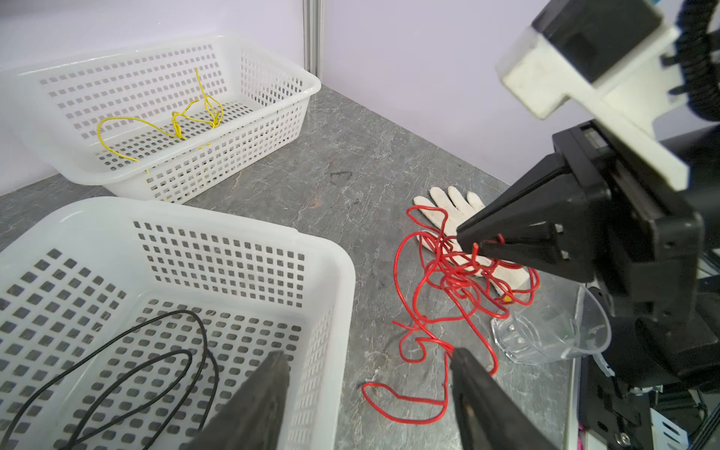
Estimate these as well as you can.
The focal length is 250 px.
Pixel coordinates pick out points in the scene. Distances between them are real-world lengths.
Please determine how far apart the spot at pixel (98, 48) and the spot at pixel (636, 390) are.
About 82.9 centimetres, straight-line.

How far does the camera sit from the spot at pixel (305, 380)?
Roughly 23.3 centimetres.

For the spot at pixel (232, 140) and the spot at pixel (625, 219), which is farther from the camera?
The spot at pixel (232, 140), it's more distant.

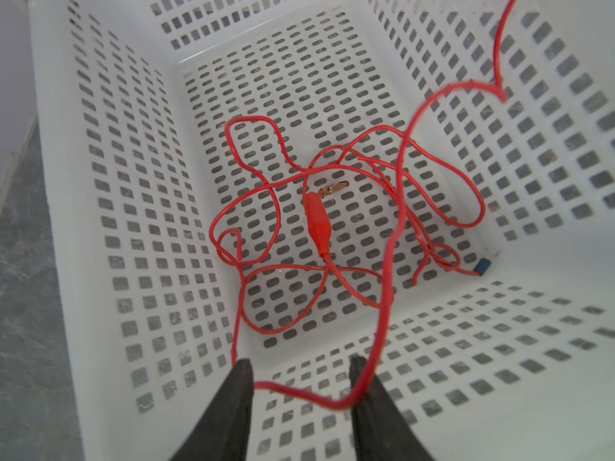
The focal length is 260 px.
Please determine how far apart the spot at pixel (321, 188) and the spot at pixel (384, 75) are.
About 11.3 centimetres, straight-line.

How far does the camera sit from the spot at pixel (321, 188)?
Roughly 21.2 centimetres.

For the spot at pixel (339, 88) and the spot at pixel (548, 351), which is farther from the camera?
The spot at pixel (339, 88), it's more distant.

